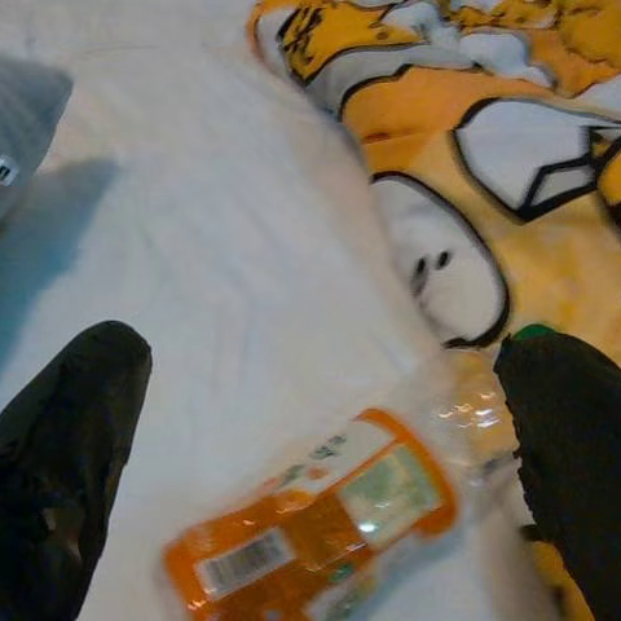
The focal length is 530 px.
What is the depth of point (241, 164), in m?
0.388
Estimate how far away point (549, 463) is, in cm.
8.4
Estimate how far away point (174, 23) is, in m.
0.573
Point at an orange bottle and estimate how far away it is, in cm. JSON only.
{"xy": [318, 537], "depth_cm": 17.0}
